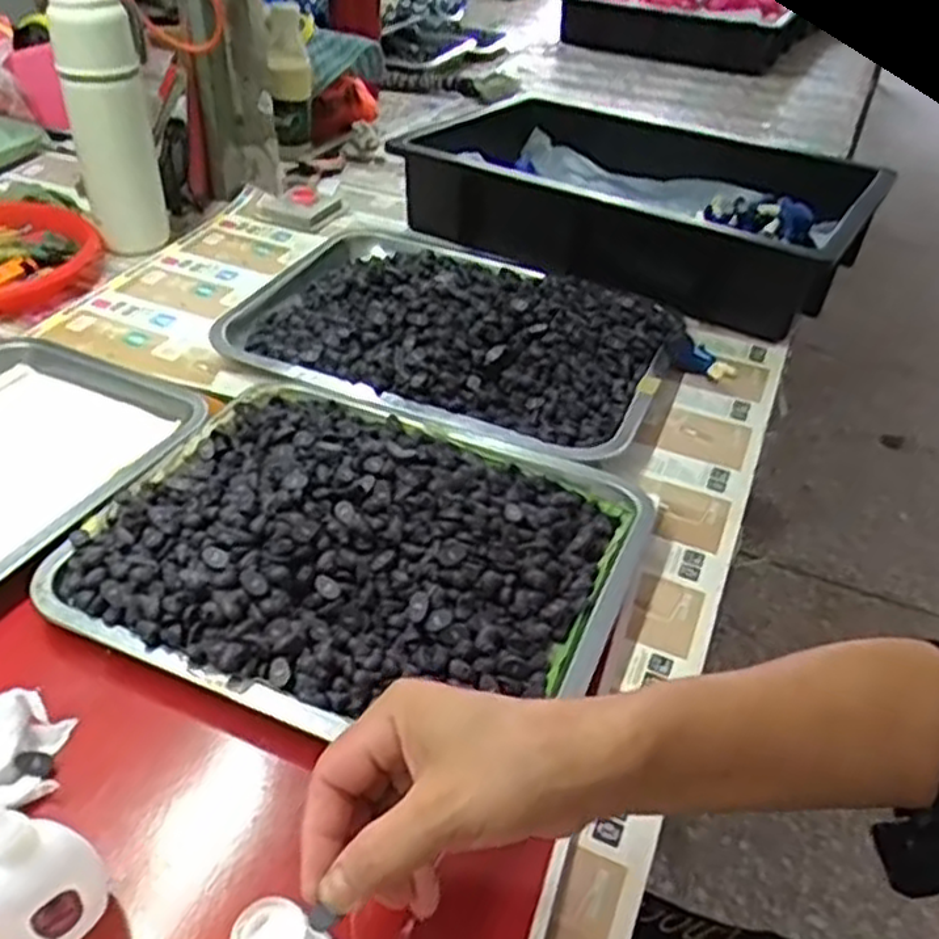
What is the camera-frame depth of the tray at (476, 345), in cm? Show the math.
Edges: (265, 283), (655, 394)
True size across the view ≈ 34.7 cm
Size in pixels = √((655 - 265)² + (394 - 283)²) = 405 px
Focal length ≈ 870 px
Depth = focal length · true size / size in pixels = 870 · 34.7 / 405 = 74.5 cm
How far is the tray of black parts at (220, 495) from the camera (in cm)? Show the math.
Edges: (89, 518), (599, 659)
True size across the view ≈ 32.3 cm
Size in pixels = √((599 - 89)² + (659 - 518)²) = 529 px
Depth = focal length · true size / size in pixels = 870 · 32.3 / 529 = 53.1 cm
